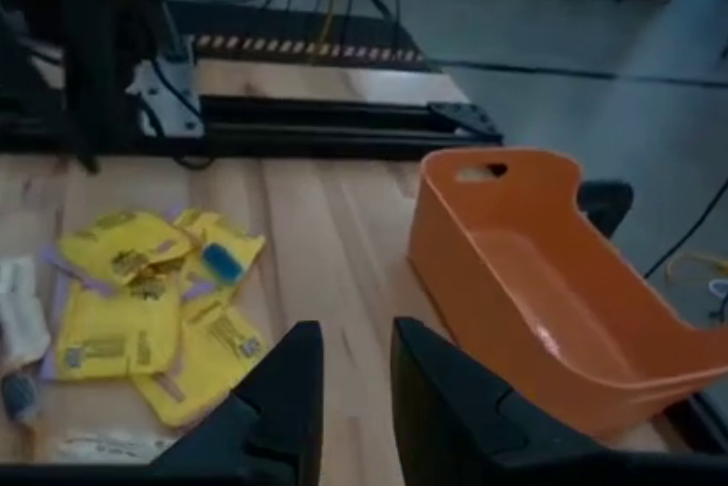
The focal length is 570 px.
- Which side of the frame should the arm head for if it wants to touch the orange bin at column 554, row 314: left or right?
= right
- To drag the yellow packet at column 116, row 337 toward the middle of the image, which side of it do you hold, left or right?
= right
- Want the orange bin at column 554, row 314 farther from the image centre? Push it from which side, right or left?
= left
